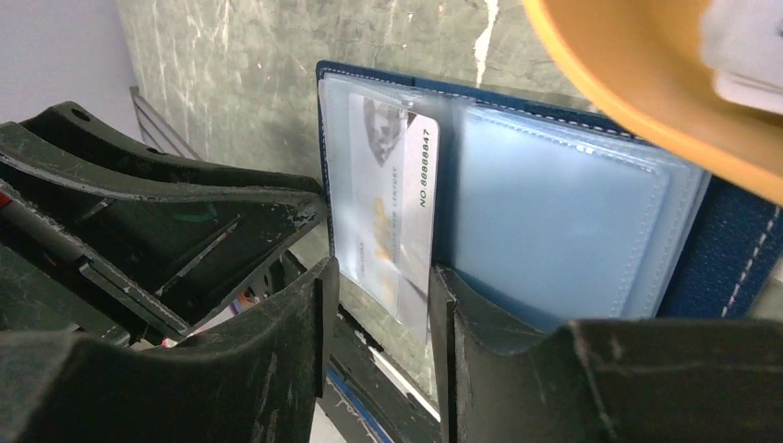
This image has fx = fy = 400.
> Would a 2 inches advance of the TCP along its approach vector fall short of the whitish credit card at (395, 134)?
No
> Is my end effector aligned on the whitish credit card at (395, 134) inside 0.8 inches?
No
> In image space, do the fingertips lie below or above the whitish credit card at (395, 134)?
Below
